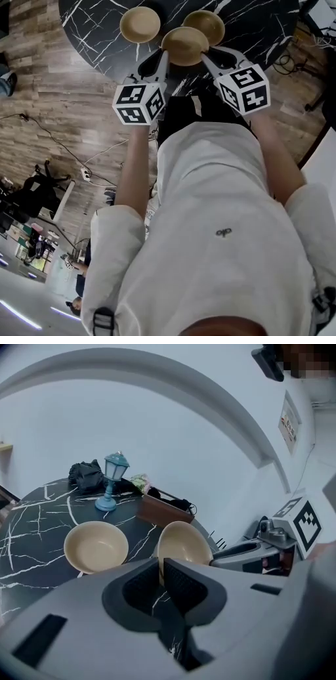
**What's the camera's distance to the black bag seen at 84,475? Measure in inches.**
11.1 inches

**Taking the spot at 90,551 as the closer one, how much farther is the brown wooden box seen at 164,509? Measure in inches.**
6.9 inches

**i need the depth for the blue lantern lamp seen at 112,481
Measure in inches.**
10.1 inches

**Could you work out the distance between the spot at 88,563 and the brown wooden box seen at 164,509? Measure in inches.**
10.3 inches

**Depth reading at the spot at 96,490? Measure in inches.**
13.7 inches

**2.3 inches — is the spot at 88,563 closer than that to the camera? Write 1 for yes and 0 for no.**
0

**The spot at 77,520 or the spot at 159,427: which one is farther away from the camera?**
the spot at 159,427

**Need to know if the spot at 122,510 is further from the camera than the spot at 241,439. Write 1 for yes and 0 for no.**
0

